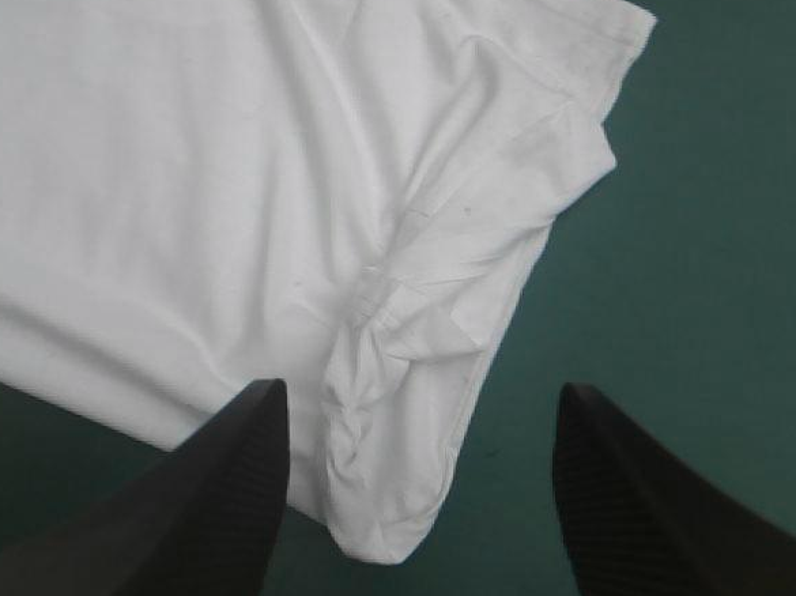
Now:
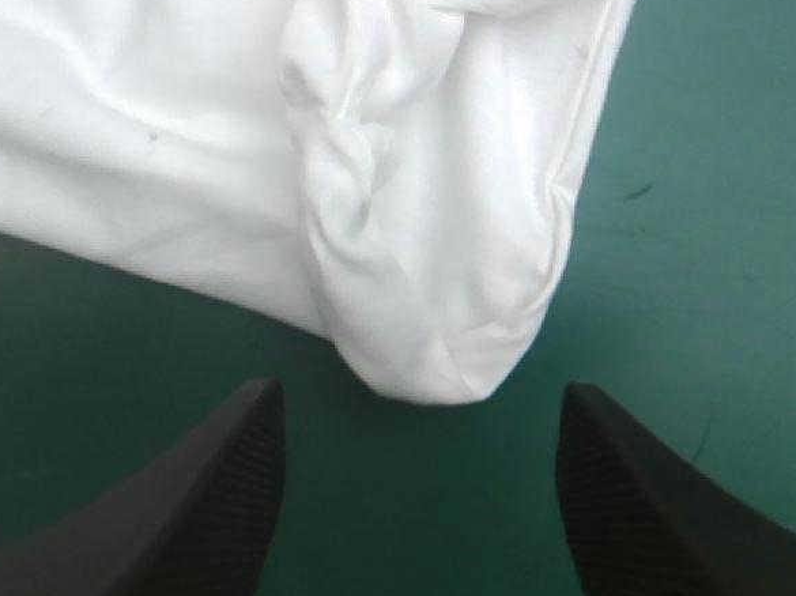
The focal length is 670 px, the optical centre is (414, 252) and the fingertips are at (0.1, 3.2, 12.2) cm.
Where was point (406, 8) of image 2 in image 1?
[382, 359]
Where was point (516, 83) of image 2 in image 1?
[431, 392]
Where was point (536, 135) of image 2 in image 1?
[440, 419]
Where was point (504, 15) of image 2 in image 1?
[428, 362]
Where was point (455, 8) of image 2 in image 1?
[405, 358]
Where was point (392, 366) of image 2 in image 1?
[353, 537]
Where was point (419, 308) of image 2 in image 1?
[371, 507]
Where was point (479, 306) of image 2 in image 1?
[401, 510]
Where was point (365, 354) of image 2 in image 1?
[341, 529]
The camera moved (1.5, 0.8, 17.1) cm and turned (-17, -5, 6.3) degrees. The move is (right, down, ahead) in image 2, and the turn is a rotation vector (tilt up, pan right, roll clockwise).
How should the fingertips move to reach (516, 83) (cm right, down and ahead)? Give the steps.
Same point in image 1: (431, 392)
Lens distortion: small
Corrected for the turn = (431, 392) rotated by (17, 5, -6.3) degrees = (494, 186)
Parallax in y = 186 − 83 = 103 px
Pixels from centre = 186 − 252 = -66 px
Depth = (focal length × move down − pixels from centre × move ahead) ÷ parallax = (670 × 0.8 − (-66) × 17.1) ÷ 103 = (536 − (-1128.6)) ÷ 103 = 1664.6 ÷ 103 = 16.2 cm
Right of the camera = (x − centre x) × depth ÷ focal length = (516 − 414) × 16.2 ÷ 670 = 2.5 cm
Down from the camera = (y − centre y) × depth ÷ focal length = (83 − 252) × 16.2 ÷ 670 = -4.1 cm
From the fingertips = (right, down, depth) − fingertips = (2.5, -4.1, 16.2) − (0.1, 3.2, 12.2) = (2.4, -7.3, 4.0) cm
Would the fingertips close on that exact spot? no
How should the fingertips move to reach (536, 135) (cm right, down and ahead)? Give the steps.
Same point in image 1: (440, 419)
Lens distortion: small
Corrected for the turn = (440, 419) rotated by (17, 5, -6.3) degrees = (505, 211)
Parallax in y = 211 − 135 = 76 px
Pixels from centre = 211 − 252 = -41 px
Depth = (focal length × move down − pixels from centre × move ahead) ÷ parallax = (670 × 0.8 − (-41) × 17.1) ÷ 76 = (536 − (-701.1)) ÷ 76 = 1237.1 ÷ 76 = 16.3 cm
Right of the camera = (x − centre x) × depth ÷ focal length = (536 − 414) × 16.3 ÷ 670 = 3.0 cm
Down from the camera = (y − centre y) × depth ÷ focal length = (135 − 252) × 16.3 ÷ 670 = -2.8 cm
From the fingertips = (right, down, depth) − fingertips = (3.0, -2.8, 16.3) − (0.1, 3.2, 12.2) = (2.9, -6.0, 4.1) cm
Would the fingertips close on that exact spot? no
